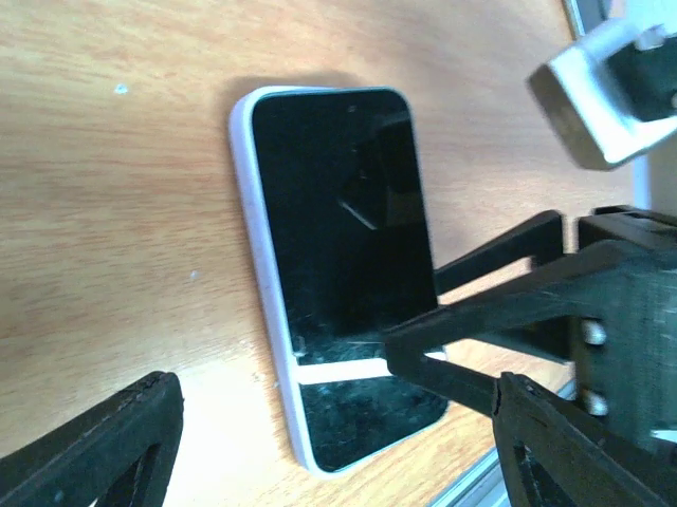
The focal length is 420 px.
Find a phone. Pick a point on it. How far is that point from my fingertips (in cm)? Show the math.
Where the fingertips would meet: pixel (337, 396), depth ≈ 9.5 cm
Phone: pixel (325, 155), depth ≈ 16.1 cm
Ahead = object depth − fingertip depth = 16.1 − 9.5 = 6.6 cm
Right of the fingertips ≈ -0.4 cm
Down from the fingertips ≈ -7.1 cm
Total distance = √(ahead² + right² + down²) = √(6.6² + (-0.4)² + (-7.1)²) = 9.7 cm
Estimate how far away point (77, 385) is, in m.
0.114
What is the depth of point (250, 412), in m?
0.151
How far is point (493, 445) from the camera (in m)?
0.275
